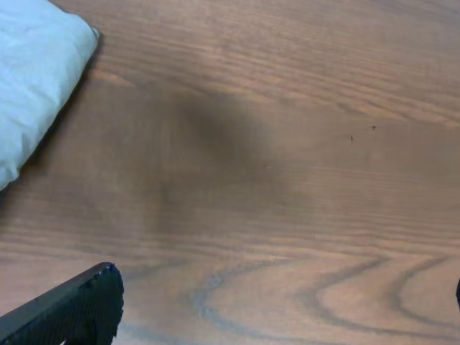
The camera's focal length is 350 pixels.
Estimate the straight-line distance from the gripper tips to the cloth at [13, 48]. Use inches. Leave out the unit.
13.0
